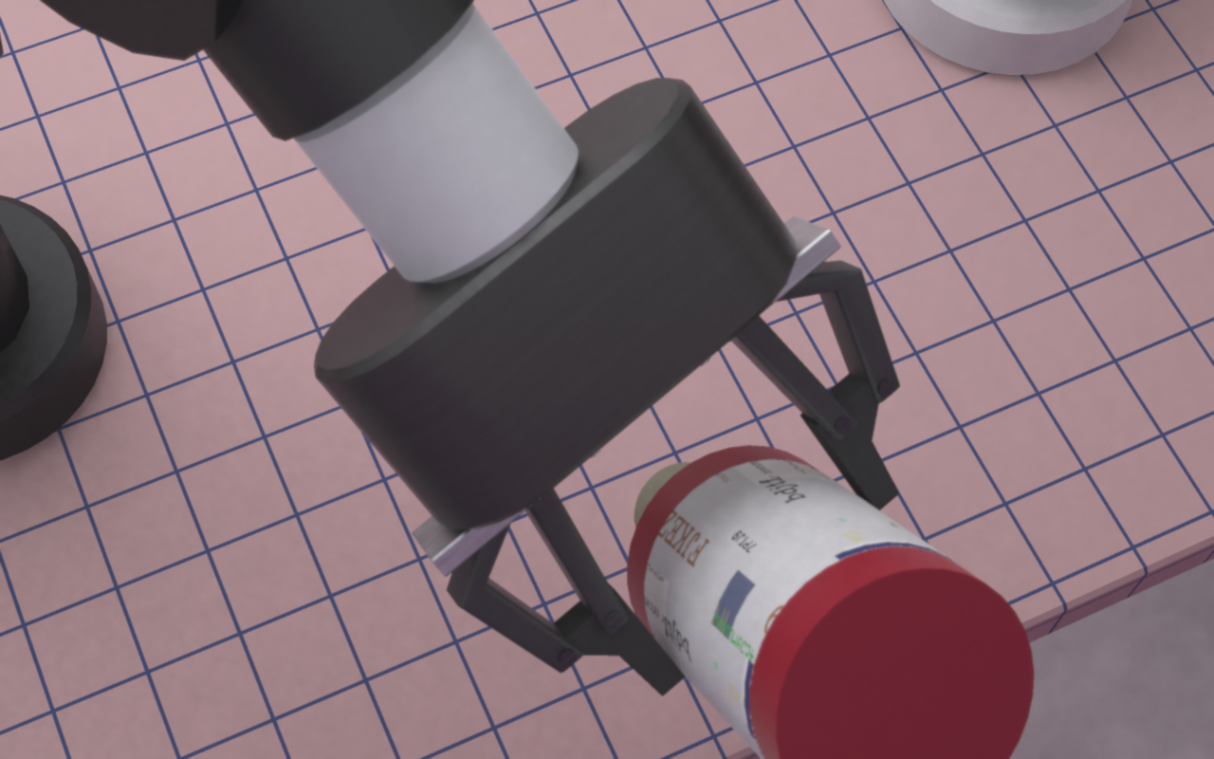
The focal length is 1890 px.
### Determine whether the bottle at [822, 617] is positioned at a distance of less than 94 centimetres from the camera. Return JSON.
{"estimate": true}

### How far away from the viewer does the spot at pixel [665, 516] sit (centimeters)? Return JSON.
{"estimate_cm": 49.6}

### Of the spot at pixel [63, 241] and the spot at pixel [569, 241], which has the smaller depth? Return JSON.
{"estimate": "spot at pixel [569, 241]"}

